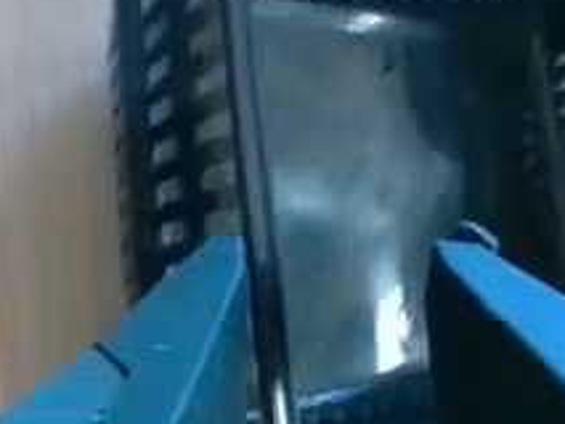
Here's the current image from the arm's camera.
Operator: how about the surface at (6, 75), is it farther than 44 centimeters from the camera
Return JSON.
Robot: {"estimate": false}
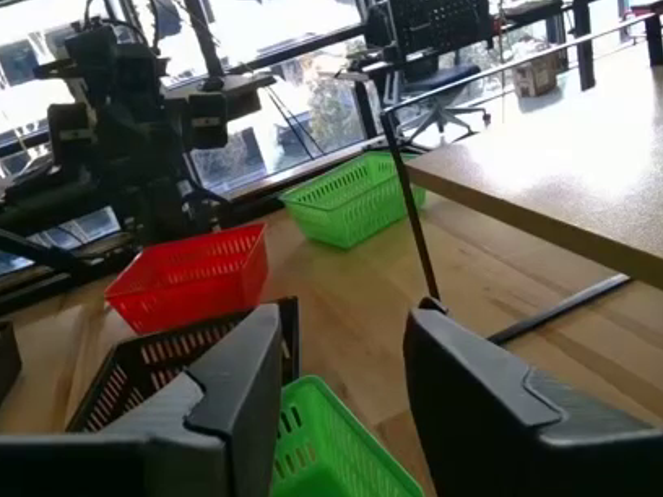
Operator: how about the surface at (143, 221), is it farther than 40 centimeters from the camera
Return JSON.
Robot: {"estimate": true}
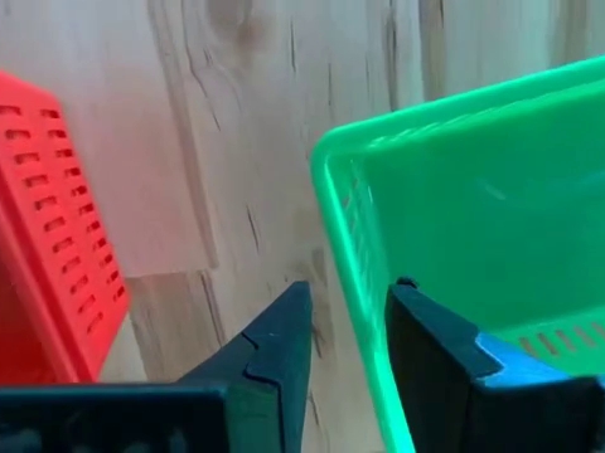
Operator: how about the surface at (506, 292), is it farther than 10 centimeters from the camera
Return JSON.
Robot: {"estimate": true}
